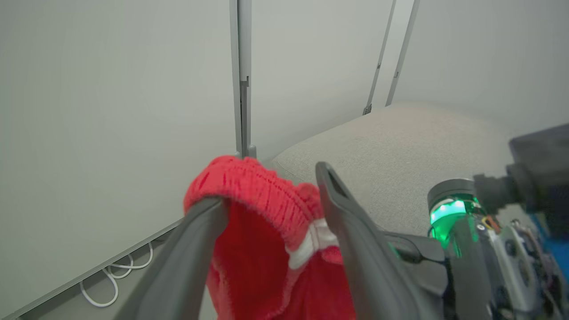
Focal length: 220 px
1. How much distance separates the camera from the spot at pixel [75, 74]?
15.6 inches
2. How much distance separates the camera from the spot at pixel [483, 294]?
3.6 inches
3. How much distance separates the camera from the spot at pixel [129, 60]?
17.9 inches
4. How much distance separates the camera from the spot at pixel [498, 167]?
20.7 inches
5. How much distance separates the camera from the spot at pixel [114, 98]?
18.1 inches
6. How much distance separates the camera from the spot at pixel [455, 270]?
4.4 inches
